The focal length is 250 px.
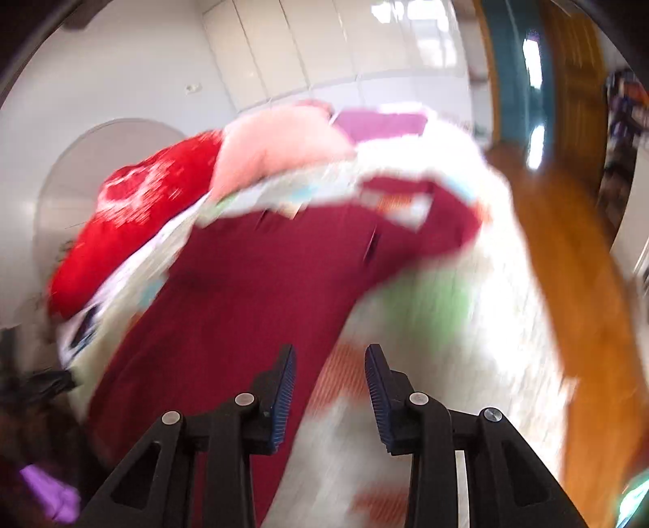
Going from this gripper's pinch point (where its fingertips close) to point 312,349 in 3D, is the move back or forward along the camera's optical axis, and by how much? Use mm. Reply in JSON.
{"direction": "forward", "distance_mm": 85}

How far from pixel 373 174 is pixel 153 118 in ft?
5.97

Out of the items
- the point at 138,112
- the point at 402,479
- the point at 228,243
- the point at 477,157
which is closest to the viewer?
the point at 402,479

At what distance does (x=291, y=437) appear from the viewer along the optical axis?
0.535 feet

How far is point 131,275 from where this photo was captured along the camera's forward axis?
473 mm

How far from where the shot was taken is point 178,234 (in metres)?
0.54

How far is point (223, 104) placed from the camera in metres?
1.79

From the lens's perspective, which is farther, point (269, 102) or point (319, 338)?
point (269, 102)

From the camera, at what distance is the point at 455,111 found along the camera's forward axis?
1.46 metres

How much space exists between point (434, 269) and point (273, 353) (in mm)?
182

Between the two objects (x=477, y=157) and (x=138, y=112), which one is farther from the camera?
(x=138, y=112)

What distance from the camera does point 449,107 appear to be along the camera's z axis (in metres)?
1.45

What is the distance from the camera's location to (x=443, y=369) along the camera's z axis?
0.575 feet

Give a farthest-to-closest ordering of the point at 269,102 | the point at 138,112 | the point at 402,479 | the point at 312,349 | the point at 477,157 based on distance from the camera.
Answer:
the point at 269,102
the point at 138,112
the point at 477,157
the point at 312,349
the point at 402,479

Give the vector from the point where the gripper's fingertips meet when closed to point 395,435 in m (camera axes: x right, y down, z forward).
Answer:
(0.021, 0.010, -0.065)

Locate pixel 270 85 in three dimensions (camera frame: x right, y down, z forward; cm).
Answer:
(-44.7, -171.7, 165.9)

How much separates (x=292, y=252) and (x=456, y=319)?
0.664ft

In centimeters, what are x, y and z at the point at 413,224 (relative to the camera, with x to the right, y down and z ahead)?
(12.1, -7.7, 31.1)

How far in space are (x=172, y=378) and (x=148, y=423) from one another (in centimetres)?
6.1

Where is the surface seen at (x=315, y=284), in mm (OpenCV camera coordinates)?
(-7, 1, 263)

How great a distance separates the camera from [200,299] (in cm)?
30.1

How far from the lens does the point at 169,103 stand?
1308 mm

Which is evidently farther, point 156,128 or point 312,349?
point 156,128

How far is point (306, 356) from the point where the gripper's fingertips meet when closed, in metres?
0.09

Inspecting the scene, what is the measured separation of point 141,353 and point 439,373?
1.098ft

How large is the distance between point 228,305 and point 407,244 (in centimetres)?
21.8

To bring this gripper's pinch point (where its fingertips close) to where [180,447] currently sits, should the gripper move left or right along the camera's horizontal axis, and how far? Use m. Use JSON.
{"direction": "left", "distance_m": 0.043}
